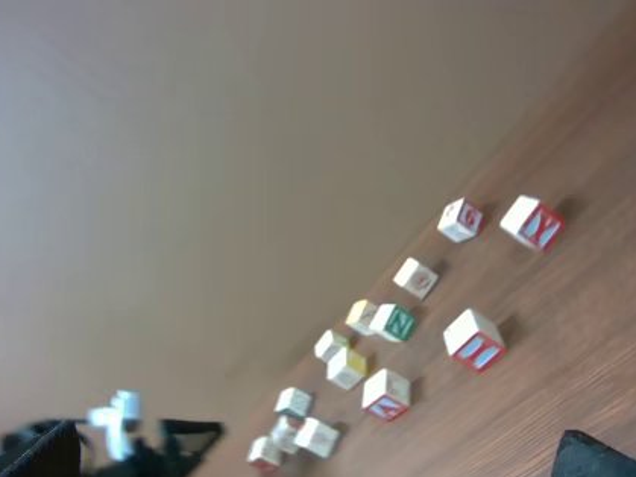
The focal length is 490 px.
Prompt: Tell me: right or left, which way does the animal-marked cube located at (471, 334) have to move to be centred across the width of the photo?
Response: left

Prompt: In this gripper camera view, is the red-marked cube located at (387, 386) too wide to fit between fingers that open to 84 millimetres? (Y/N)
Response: N

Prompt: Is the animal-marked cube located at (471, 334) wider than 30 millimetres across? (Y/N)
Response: Y

